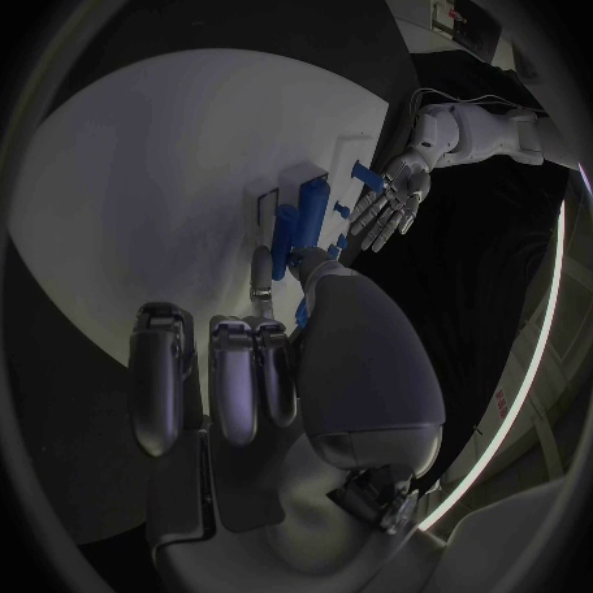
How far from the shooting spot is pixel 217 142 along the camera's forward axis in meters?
0.078

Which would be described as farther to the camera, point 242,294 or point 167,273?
point 242,294

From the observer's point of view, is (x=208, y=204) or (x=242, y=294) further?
(x=242, y=294)

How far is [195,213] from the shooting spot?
91 millimetres

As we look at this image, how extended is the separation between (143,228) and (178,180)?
27 mm

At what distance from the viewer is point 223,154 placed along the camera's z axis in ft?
0.278

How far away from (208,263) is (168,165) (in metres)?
0.065

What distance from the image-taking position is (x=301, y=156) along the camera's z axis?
132 millimetres

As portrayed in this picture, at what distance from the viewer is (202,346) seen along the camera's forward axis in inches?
6.20

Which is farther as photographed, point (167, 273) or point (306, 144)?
point (306, 144)

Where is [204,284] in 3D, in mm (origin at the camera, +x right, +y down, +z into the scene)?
(-72, -8, 126)

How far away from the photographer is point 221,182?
95 millimetres

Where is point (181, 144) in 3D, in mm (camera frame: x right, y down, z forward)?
(-57, -60, 63)

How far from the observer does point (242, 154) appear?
0.310ft

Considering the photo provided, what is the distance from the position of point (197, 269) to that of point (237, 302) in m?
0.064

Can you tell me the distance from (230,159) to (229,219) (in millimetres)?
34

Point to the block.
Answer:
[301, 221]

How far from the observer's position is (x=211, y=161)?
0.082m
